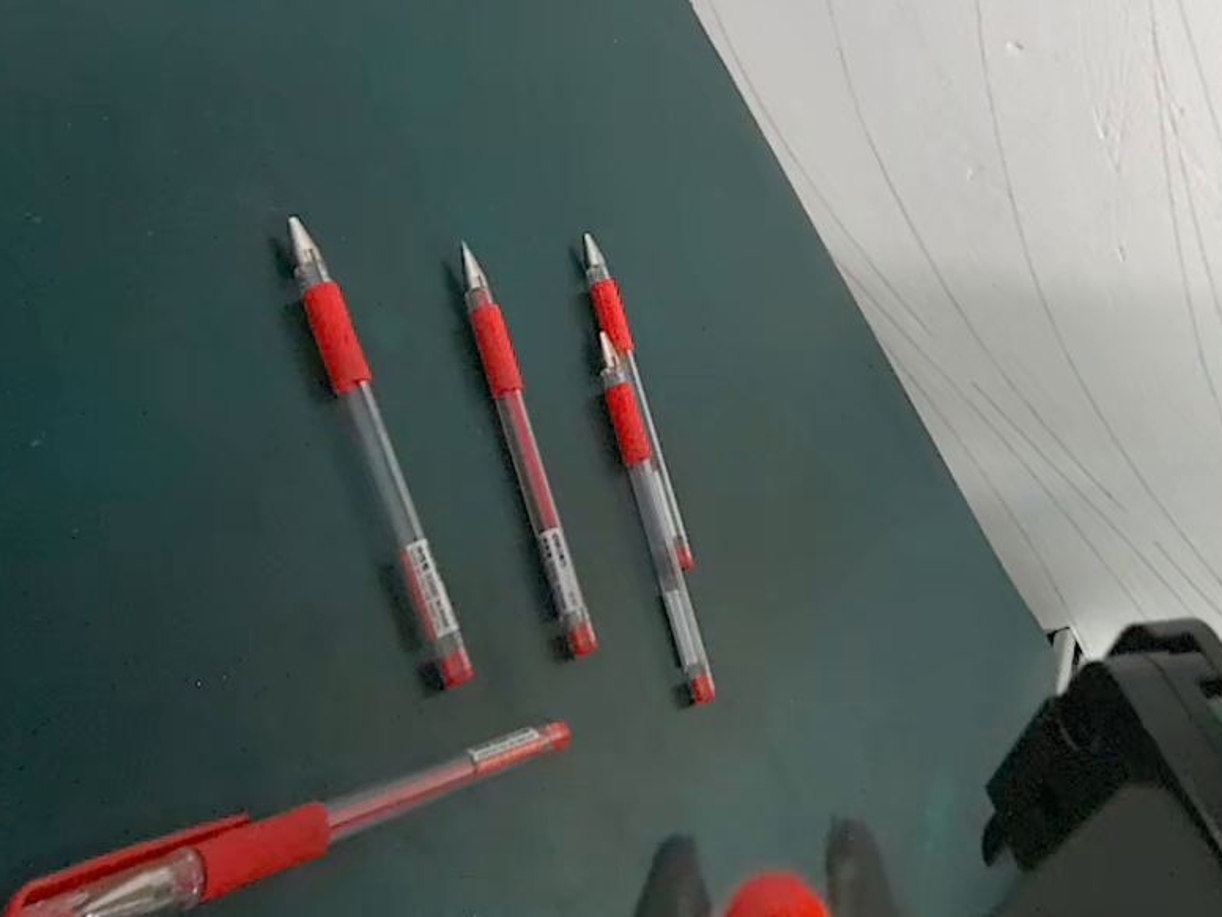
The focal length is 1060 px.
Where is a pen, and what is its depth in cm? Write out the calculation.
Location: (350, 372)
Edges: (293, 218), (460, 682)
Size in the image = √((460 − 293)² + (682 − 218)²) = 493 px
Physical size ≈ 13.3 cm
Distance = focal length × physical size ÷ size in the image = 1060 × 13.3 ÷ 493 = 28.6 cm
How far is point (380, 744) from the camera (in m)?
0.26
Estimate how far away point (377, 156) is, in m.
0.36
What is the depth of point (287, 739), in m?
0.24
